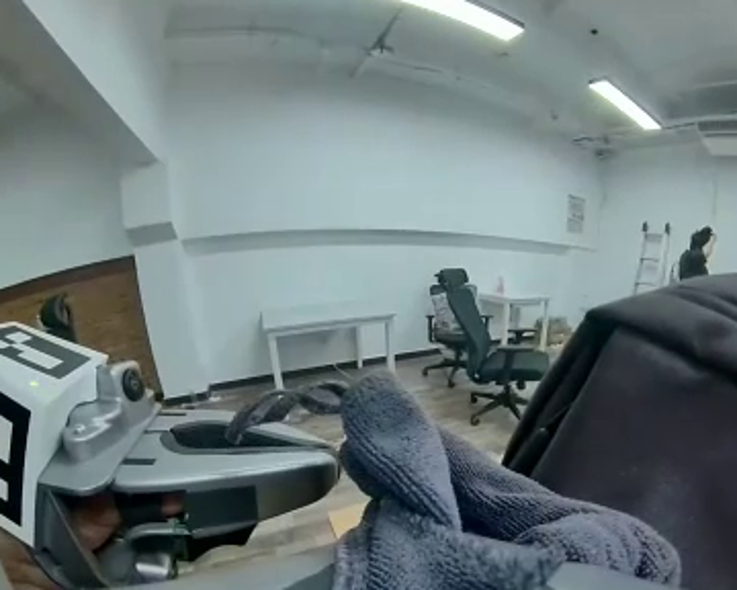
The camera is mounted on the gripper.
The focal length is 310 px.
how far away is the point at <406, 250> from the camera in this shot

Somewhere near 11.2 ft.

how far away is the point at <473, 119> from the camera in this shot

Somewhere near 11.1 ft.

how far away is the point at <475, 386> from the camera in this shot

Somewhere near 8.8 ft.

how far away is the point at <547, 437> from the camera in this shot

Somewhere near 0.4 ft.

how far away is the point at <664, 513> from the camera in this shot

Somewhere near 0.2 ft.

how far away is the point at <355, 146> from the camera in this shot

Somewhere near 10.1 ft.

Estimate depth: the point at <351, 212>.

Around 10.4 ft.

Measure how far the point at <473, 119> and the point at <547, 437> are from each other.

It's about 13.3 ft.

